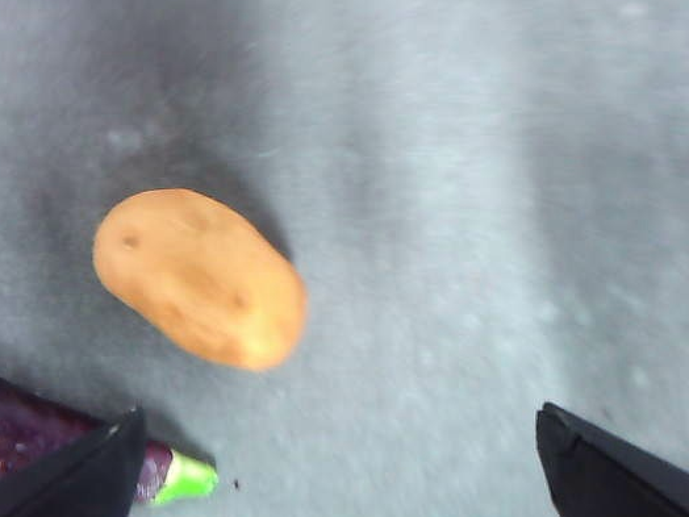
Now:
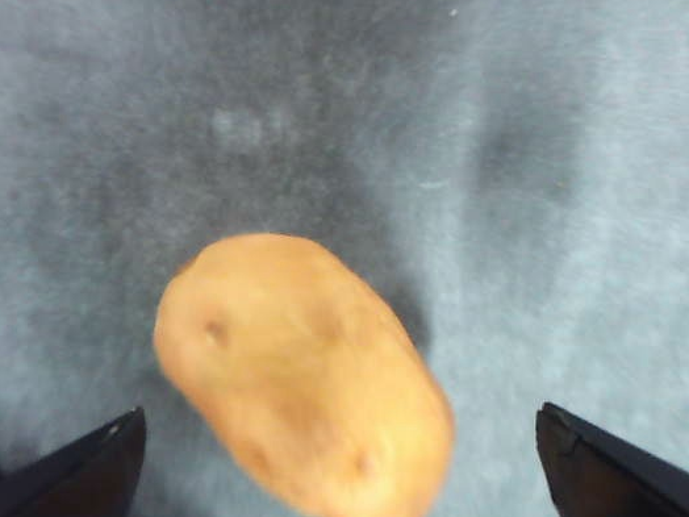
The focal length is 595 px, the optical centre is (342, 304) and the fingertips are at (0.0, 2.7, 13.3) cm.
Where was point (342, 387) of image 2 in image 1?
[215, 255]
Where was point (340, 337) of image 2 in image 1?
[207, 226]
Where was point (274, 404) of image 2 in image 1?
[174, 272]
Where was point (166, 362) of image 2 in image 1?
[105, 276]
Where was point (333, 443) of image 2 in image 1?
[216, 289]
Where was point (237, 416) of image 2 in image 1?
[153, 286]
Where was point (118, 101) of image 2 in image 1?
[43, 137]
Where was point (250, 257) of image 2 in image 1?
[144, 198]
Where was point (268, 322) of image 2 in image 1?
[160, 226]
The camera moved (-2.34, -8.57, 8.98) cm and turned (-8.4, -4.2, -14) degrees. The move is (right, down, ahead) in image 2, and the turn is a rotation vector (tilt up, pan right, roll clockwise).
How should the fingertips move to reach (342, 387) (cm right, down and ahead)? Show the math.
Same point in image 1: (215, 255)
Lens distortion: small
With the camera's turn undone = (215, 255) rotated by (8.4, 4.2, 14) degrees = (283, 143)
Disparity in y = 143 - 387 = -244 px
Pixels from centre = 143 - 304 = -161 px
Depth = (focal length * move down - pixels from centre * move ahead) / disparity = (595 * (-8.57) - (-161) * 8.98) / (-244) = (-5099.15 - (-1445.78)) / (-244) = -3653.37 / (-244) = 15.0 cm
Right of the camera = (x - centre x) * depth / focal length = (342 - 342) * 15.0 / 595 = 0.0 cm
Down from the camera = (y - centre y) * depth / focal length = (387 - 304) * 15.0 / 595 = 2.1 cm
Offset = (right, down, depth) - fingertips = (0.0, 2.1, 15.0) - (0.0, 2.7, 13.3) = (0.0, -0.6, 1.7) cm
Between the fingers? no
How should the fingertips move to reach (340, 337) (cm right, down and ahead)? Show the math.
Same point in image 1: (207, 226)
Lens distortion: small
With the camera's turn undone = (207, 226) rotated by (8.4, 4.2, 14) degrees = (282, 111)
Disparity in y = 111 - 337 = -226 px
Pixels from centre = 111 - 304 = -193 px
Depth = (focal length * move down - pixels from centre * move ahead) / disparity = (595 * (-8.57) - (-193) * 8.98) / (-226) = (-5099.15 - (-1733.14)) / (-226) = -3366.01 / (-226) = 14.9 cm
Right of the camera = (x - centre x) * depth / focal length = (340 - 342) * 14.9 / 595 = -0.1 cm
Down from the camera = (y - centre y) * depth / focal length = (337 - 304) * 14.9 / 595 = 0.8 cm
Offset = (right, down, depth) - fingertips = (-0.1, 0.8, 14.9) - (0.0, 2.7, 13.3) = (-0.1, -1.9, 1.6) cm
Between the fingers? no
